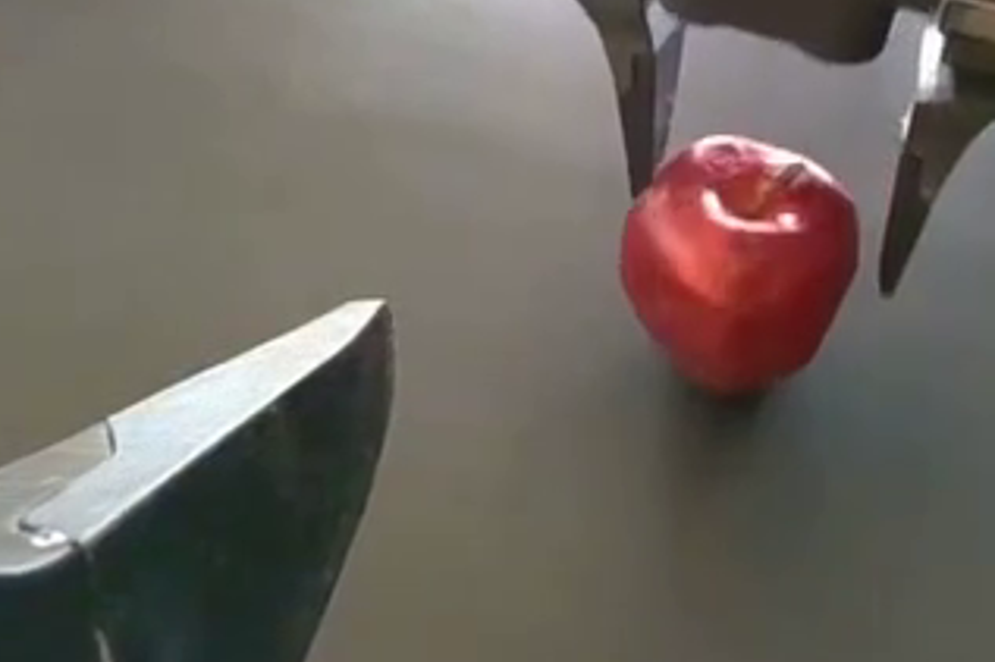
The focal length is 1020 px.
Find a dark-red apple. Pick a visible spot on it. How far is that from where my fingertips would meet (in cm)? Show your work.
Where the fingertips would meet: at (731, 364), depth ≈ 11.0 cm
Dark-red apple: at (739, 258), depth ≈ 26.6 cm
Ahead = object depth - fingertip depth = 26.6 - 11.0 = 15.6 cm
Right of the fingertips ≈ 1.7 cm
Down from the fingertips ≈ 0.0 cm
Distance = √(ahead² + right² + down²) = √(15.6² + 1.7² + 0.0²) = 15.7 cm
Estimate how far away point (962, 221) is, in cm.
36.8
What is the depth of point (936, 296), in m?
0.347
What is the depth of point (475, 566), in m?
0.284
